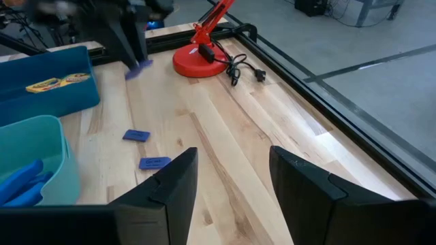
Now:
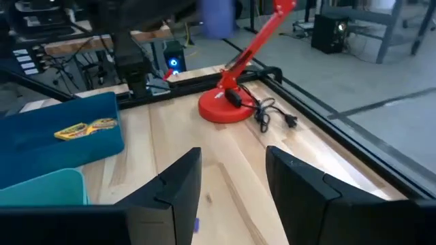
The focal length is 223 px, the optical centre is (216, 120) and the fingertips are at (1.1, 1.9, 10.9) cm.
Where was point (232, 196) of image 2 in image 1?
[201, 139]
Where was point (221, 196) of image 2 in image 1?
[191, 139]
